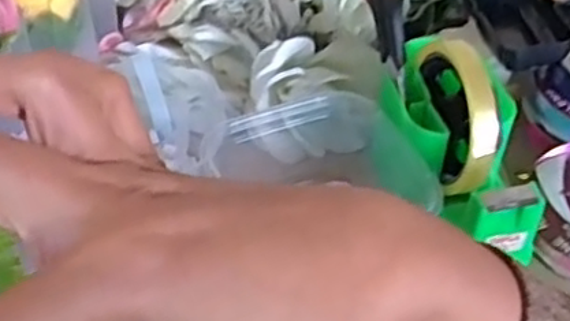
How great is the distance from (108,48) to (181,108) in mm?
69

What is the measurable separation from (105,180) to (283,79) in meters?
0.328

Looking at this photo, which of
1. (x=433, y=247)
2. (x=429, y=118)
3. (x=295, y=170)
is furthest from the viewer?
(x=295, y=170)

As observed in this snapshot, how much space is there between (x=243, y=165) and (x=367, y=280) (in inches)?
12.75

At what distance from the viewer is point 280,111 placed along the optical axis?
52.0 centimetres

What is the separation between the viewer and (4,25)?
0.441 meters

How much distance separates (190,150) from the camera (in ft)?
1.690

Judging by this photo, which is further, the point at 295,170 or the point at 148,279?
the point at 295,170

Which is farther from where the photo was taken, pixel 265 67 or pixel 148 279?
pixel 265 67

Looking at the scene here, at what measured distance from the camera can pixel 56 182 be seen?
187 mm

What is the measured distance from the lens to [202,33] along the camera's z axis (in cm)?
54.7

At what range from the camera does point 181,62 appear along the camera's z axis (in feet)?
1.775

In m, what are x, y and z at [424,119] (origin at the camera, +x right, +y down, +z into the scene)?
(0.083, -0.024, 0.473)

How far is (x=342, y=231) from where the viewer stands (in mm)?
213

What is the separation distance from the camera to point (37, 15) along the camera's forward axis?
47.1 cm

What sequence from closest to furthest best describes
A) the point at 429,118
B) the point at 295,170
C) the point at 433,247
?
the point at 433,247, the point at 429,118, the point at 295,170

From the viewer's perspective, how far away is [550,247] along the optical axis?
47.8cm

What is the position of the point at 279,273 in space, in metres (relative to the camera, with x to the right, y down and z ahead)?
(-0.001, 0.028, 0.194)

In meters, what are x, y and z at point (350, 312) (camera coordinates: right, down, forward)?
(0.017, 0.039, 0.203)

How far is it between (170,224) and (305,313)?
0.040m

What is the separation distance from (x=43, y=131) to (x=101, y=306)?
52 millimetres

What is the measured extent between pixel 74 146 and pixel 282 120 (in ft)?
1.058

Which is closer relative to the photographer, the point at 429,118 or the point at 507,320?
the point at 507,320
